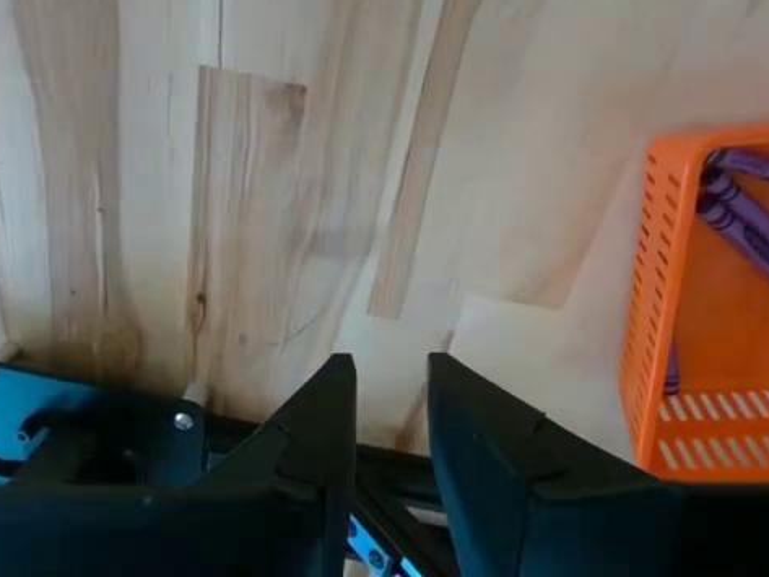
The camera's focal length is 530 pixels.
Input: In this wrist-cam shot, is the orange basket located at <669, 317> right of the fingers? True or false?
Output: true
